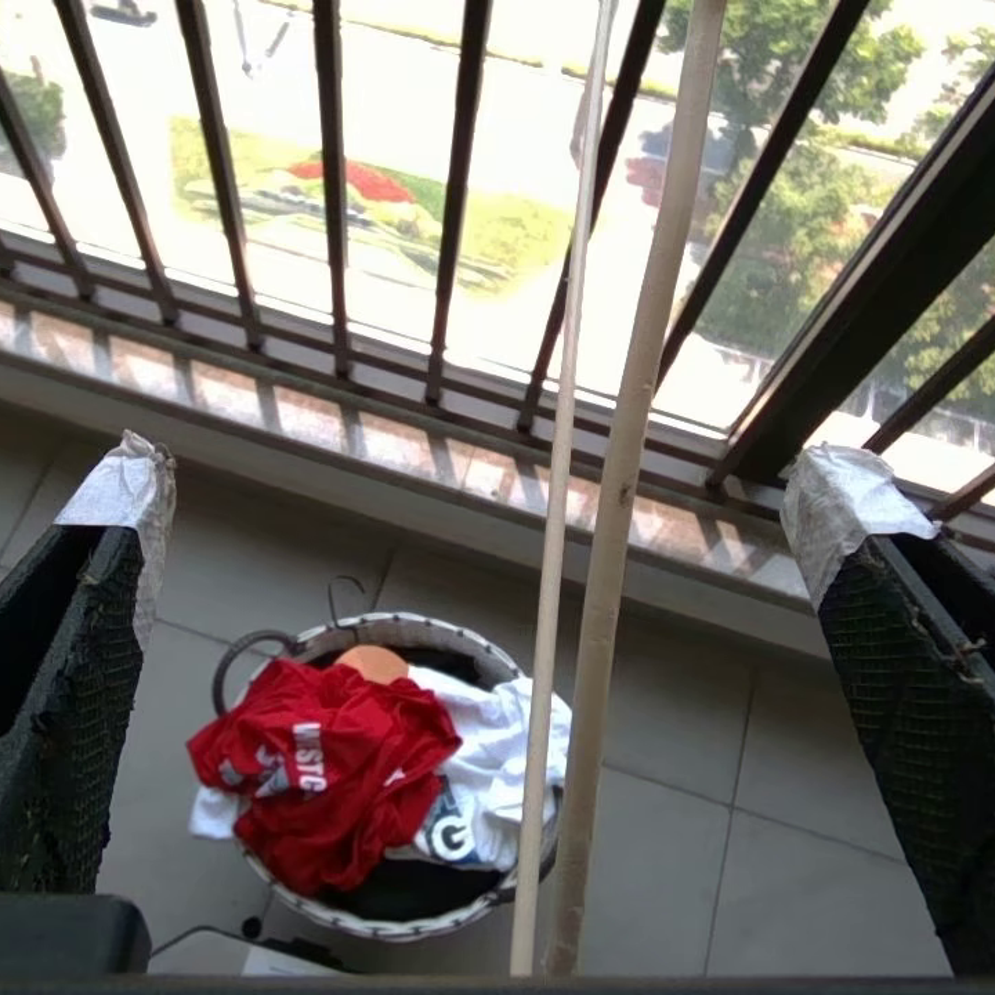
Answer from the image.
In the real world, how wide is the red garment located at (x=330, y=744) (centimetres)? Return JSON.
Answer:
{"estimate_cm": 24.2}
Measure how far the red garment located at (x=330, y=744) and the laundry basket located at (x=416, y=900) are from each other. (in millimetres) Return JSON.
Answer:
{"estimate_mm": 209}
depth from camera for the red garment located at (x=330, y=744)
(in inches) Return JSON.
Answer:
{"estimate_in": 35.7}
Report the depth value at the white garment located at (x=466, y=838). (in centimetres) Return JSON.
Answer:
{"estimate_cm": 95.0}
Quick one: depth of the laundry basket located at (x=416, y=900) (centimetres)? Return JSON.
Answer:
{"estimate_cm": 96.0}
